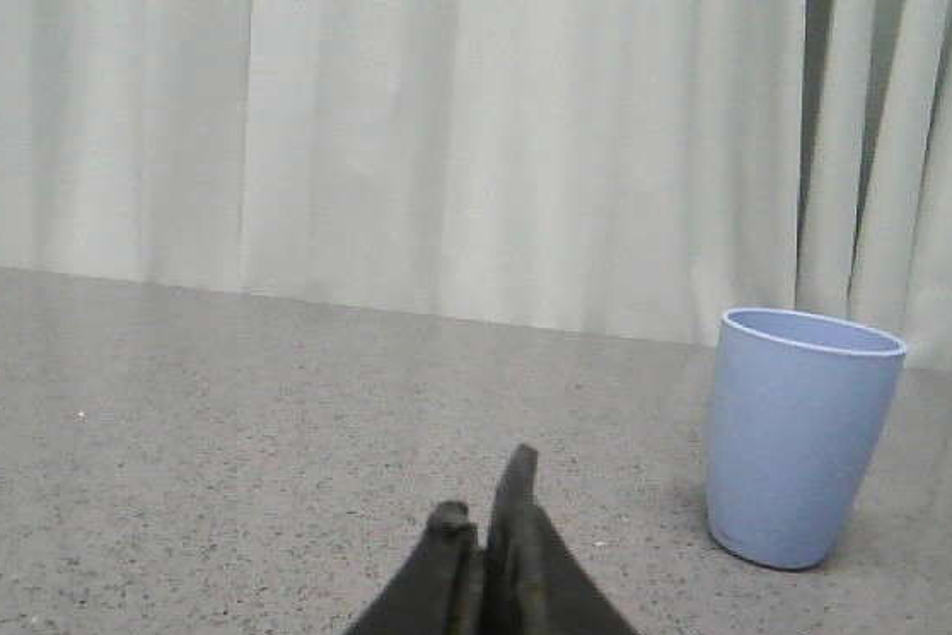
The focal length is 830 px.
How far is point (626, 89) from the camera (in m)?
0.73
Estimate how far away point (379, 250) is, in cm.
76.7
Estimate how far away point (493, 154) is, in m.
0.74
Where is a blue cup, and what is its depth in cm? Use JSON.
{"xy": [806, 383], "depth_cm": 34.3}
